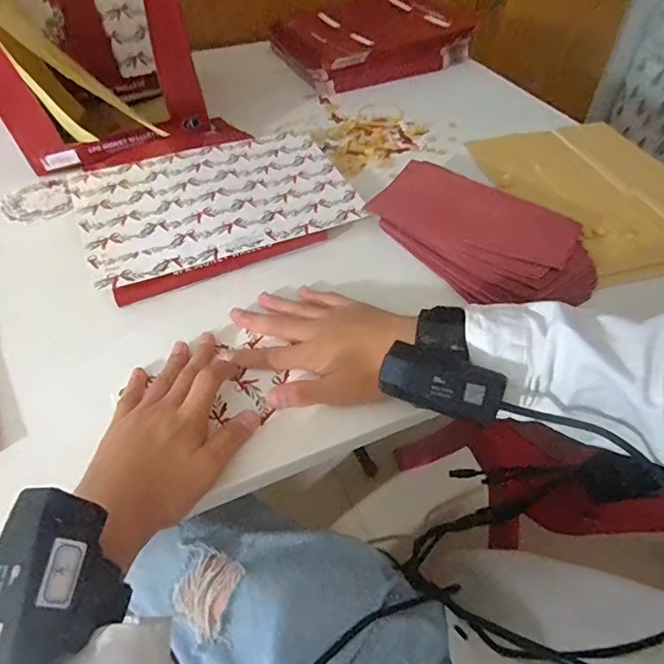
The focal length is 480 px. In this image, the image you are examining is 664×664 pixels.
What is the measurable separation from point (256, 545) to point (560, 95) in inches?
62.38

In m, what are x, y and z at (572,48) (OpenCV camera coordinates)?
(0.644, -0.760, 1.285)

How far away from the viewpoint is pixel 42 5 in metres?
0.566

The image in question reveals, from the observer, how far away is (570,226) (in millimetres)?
441

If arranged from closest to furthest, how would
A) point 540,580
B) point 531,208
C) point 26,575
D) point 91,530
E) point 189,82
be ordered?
point 26,575 → point 91,530 → point 540,580 → point 531,208 → point 189,82

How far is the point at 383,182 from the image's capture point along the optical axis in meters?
0.531

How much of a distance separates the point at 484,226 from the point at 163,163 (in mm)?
332

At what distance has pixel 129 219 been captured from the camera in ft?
1.473

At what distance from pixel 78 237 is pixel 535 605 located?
1.616 ft

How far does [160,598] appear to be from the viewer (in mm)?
348

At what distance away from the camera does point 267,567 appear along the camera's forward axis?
1.148ft

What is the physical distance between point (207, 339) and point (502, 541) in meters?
0.439

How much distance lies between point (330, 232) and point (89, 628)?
356mm

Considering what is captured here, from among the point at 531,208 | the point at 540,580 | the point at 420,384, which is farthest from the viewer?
the point at 531,208

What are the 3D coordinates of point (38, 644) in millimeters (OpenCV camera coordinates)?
(-109, 116, 178)

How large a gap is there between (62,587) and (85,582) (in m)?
0.015

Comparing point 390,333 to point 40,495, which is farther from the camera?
point 390,333

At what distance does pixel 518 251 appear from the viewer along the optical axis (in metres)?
0.407

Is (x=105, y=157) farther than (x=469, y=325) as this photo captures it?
Yes

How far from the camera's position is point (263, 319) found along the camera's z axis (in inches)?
15.36

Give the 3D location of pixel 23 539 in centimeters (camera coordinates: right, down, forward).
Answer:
(-12.2, 8.2, 18.9)

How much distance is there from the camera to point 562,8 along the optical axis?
1205 millimetres
